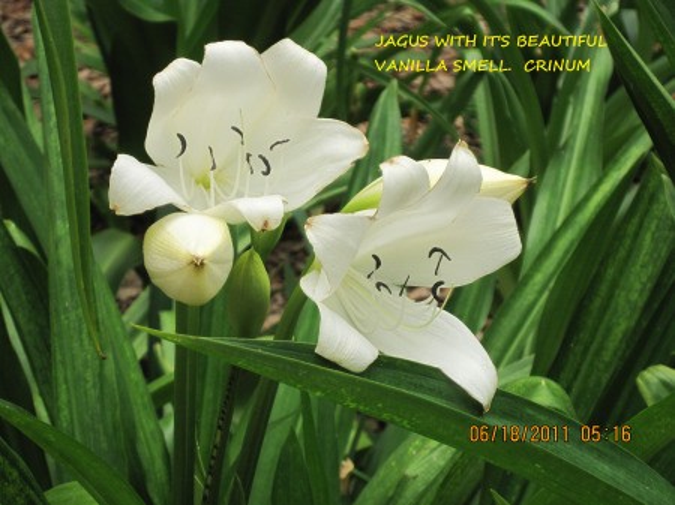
Determine whether the white crinum lily flower at (x=407, y=261) is wider than 5.2 cm. (yes/no)
Yes
Measure the width of the green bud sheath at (x=248, y=295) from the image. Measure in centimeters. Use a full sentence.
From the image, the width of the green bud sheath at (x=248, y=295) is estimated at 1.8 cm.
Range to the white crinum lily flower at (x=407, y=261) in centimeters? Use a full sentence.
The camera is separated from the white crinum lily flower at (x=407, y=261) by 74.8 cm.
Which sits in front relative to the camera, the green leaf at (x=81, y=315) or the green bud sheath at (x=248, y=295)? Use a full sentence.
For the green leaf at (x=81, y=315) versus the green bud sheath at (x=248, y=295), closer to the camera is the green bud sheath.
